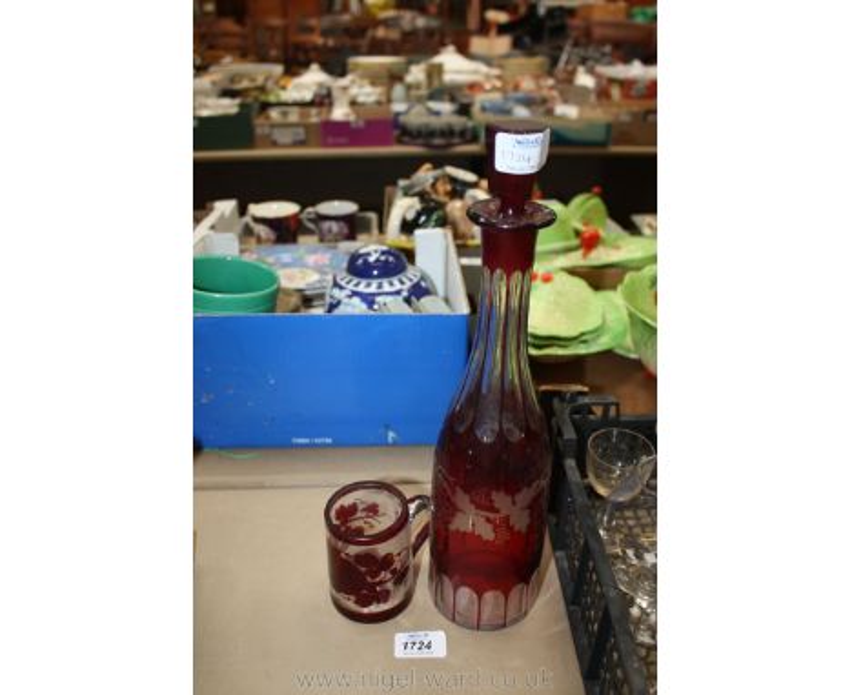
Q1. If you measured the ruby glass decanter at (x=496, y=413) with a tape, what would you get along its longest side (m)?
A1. 0.360

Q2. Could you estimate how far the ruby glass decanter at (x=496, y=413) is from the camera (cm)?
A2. 84.5

